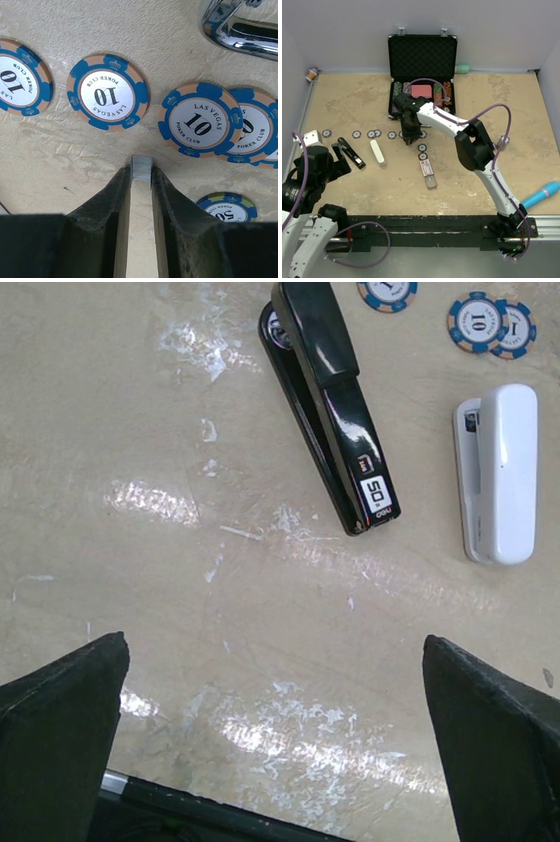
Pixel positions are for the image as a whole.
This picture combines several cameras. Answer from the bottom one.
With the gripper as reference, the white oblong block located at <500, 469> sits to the right.
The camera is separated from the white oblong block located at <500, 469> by 28.9cm.
